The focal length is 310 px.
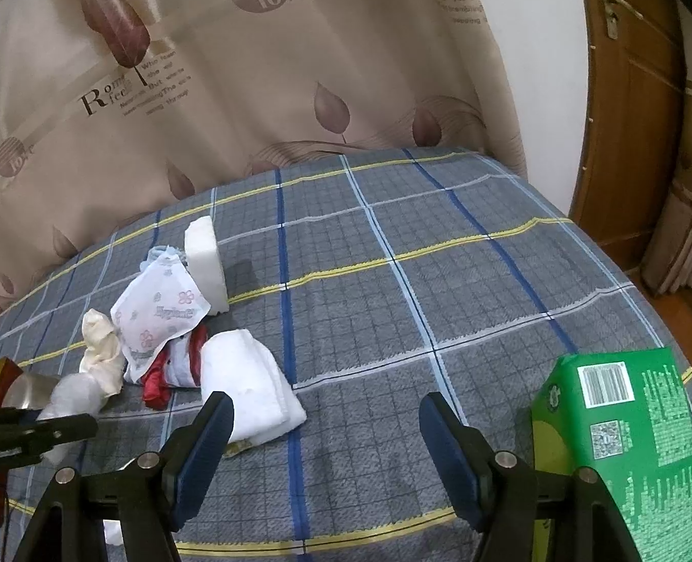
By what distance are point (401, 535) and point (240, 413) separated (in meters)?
0.12

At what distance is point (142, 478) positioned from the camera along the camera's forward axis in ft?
0.17

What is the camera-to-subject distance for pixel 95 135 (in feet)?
1.13

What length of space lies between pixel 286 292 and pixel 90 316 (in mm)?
191

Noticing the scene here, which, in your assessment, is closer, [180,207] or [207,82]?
[207,82]

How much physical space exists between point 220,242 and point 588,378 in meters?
0.39

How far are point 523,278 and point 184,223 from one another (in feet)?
1.45

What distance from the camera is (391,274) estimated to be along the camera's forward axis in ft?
0.91

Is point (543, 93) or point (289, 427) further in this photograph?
point (543, 93)

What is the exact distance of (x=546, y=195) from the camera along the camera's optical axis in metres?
0.63

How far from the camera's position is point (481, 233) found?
0.30 m

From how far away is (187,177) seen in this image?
442 mm

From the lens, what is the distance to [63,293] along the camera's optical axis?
15.01 inches

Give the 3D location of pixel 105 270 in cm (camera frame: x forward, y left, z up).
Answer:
(39.5, 38.2, 2.9)

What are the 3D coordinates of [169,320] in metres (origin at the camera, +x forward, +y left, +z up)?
(0.214, 0.136, -0.028)

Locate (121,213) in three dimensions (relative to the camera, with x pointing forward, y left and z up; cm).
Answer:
(44.1, 38.8, 13.1)

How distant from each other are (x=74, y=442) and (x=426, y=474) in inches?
11.95

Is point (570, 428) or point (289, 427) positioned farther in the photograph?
point (289, 427)

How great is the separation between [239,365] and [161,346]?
8.0 centimetres

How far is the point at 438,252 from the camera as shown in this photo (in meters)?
0.29

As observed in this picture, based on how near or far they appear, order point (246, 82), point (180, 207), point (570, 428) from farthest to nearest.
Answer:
1. point (180, 207)
2. point (246, 82)
3. point (570, 428)

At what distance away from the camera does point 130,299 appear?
230 mm

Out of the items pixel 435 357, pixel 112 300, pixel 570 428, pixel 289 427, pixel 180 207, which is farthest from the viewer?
pixel 180 207
